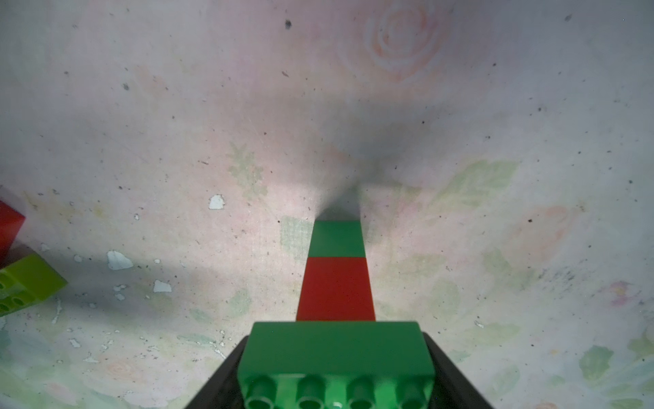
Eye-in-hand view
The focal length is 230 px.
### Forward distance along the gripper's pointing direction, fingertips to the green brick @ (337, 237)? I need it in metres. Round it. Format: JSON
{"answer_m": 0.06}

